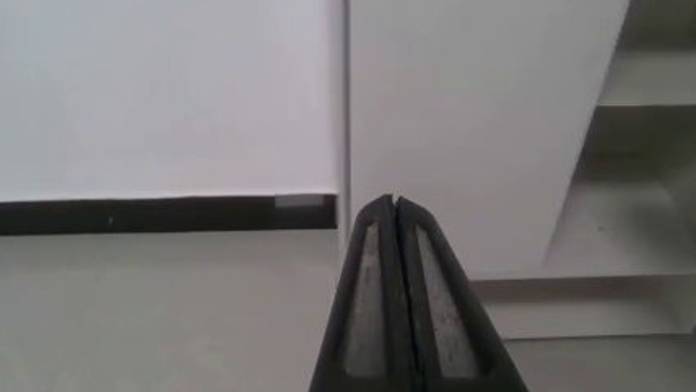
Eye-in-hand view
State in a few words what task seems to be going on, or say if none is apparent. No clear task; gripper is closed
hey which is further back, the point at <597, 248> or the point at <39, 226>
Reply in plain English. I think the point at <39, 226>.
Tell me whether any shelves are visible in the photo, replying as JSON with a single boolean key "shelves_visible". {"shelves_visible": true}
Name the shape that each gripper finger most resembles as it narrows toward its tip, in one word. Triangle
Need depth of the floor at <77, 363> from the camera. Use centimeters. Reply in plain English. 75.8 cm.
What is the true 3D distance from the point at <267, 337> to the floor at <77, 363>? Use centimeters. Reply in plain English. Just about 27.9 cm.
